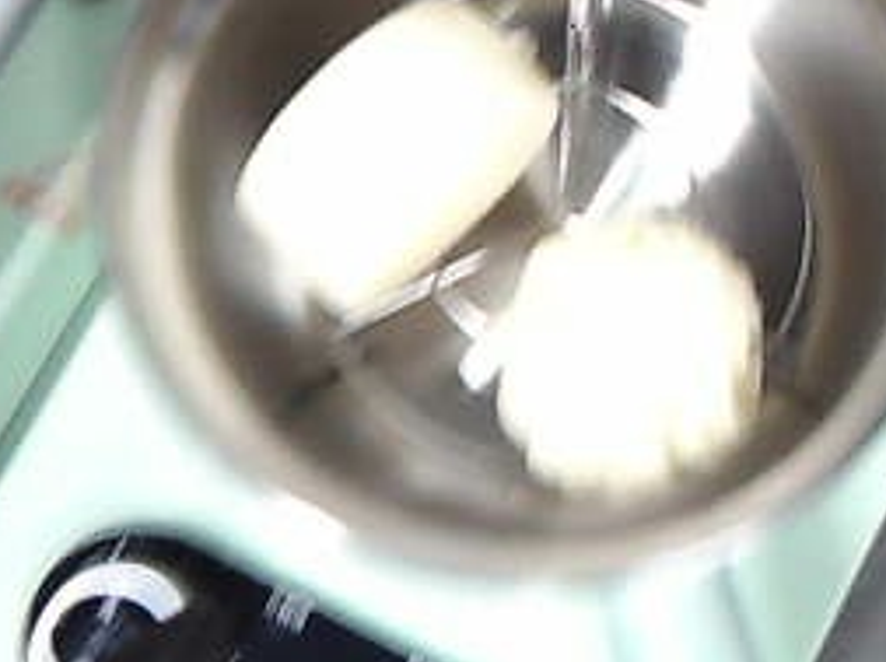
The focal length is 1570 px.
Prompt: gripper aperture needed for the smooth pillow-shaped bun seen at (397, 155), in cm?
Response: Just about 4.3 centimeters.

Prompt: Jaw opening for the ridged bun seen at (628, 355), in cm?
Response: Something like 4.9 centimeters.

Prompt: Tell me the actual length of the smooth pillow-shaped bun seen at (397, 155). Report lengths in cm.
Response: 6.4 centimeters or so.

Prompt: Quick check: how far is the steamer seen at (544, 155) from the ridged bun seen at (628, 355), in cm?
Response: It comes to 4.6 centimeters.

